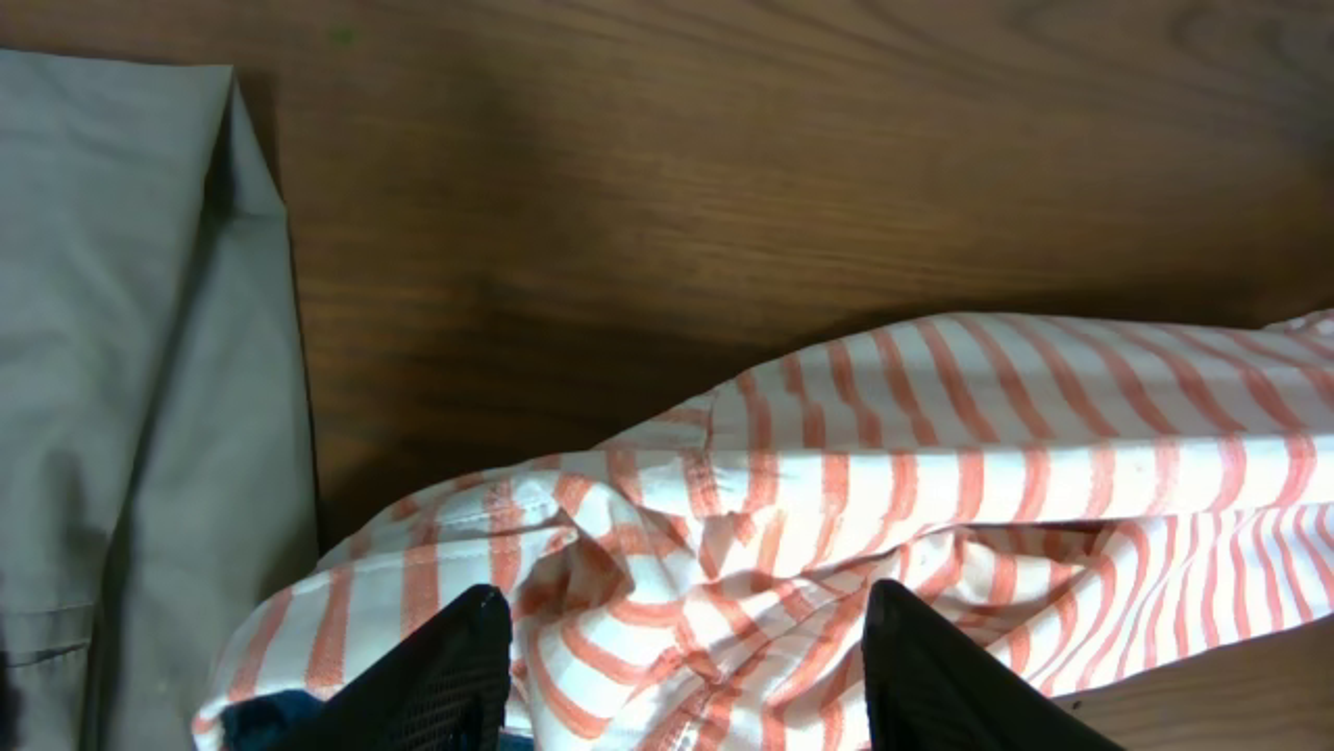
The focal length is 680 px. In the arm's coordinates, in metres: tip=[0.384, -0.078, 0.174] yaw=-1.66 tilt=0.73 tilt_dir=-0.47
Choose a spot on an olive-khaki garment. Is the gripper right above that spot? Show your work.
Olive-khaki garment: at (126, 376)
Spot straight below the gripper: (543, 561)
Offset right in the picture ≈ -0.123 m
Offset up in the picture ≈ 0.052 m
Picture right, in the arm's axes = (cos(yaw), sin(yaw)) = (cos(-1.66), sin(-1.66)) = (-0.089, -0.996)
Picture up, in the arm's axes = (-sin(yaw), cos(yaw)) = (0.996, -0.089)
Move = offset right × picture right + offset up × picture up = -0.123 × (-0.089, -0.996) + 0.052 × (0.996, -0.089) = (0.063, 0.118) m
Goal = tip + move = (0.384, -0.078) + (0.063, 0.118) = (0.447, 0.040) m
Distance to move = √(0.063² + 0.118²) = 0.134 m
Lined up (within 0.02 m)? 0.134 ≥ 0.02, so no
